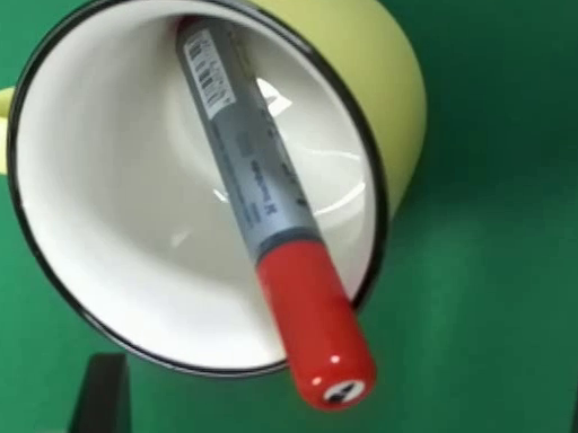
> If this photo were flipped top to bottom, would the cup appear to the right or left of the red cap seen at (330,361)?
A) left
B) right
A
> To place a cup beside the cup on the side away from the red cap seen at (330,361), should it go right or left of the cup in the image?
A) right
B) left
B
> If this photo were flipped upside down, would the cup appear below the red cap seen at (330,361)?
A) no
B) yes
B
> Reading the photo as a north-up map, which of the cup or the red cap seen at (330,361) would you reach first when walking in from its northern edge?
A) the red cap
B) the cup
B
